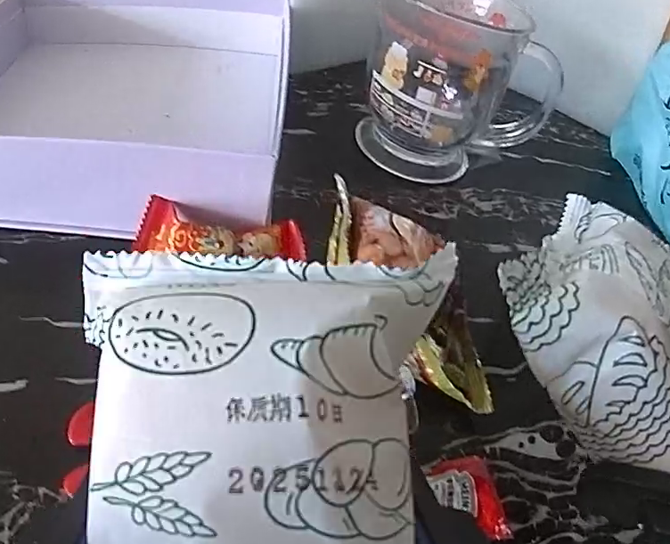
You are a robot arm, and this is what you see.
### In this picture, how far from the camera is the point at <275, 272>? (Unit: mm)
103 millimeters.

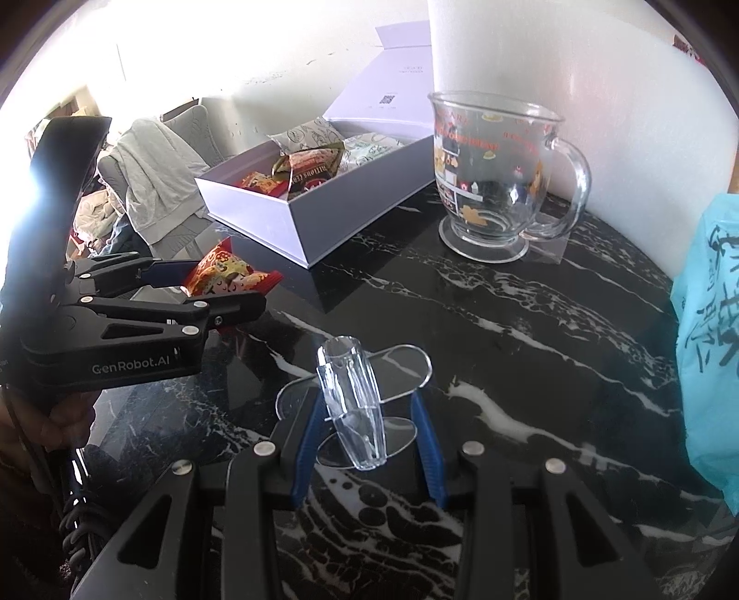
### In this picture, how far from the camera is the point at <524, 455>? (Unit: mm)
114 millimeters.

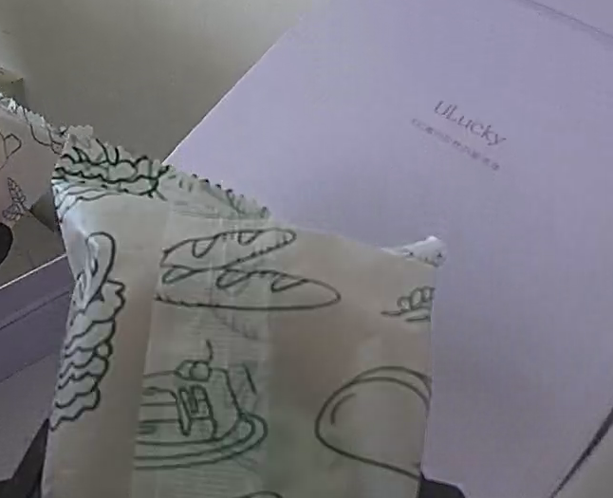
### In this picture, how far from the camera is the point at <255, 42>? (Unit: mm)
491 millimeters.

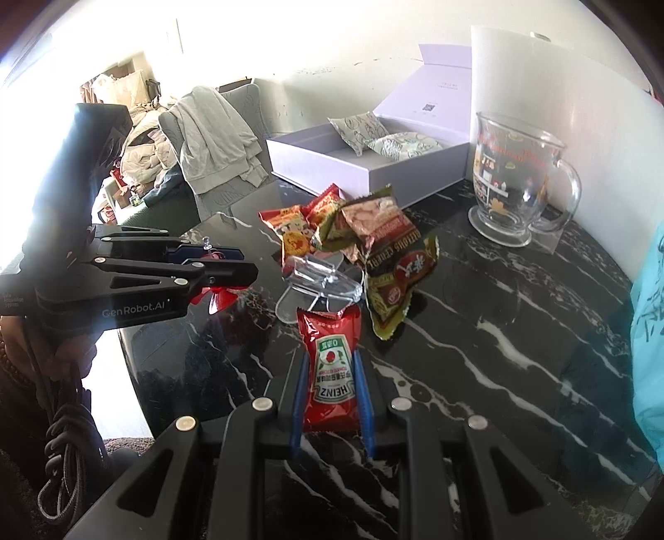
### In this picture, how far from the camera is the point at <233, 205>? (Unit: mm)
324 millimeters.

